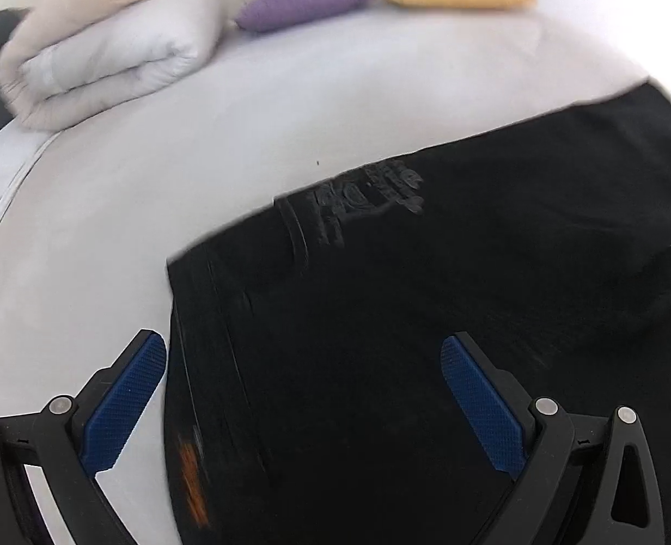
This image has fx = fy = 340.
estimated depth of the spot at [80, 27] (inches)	23.1
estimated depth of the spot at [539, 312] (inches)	8.8
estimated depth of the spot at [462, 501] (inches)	6.4
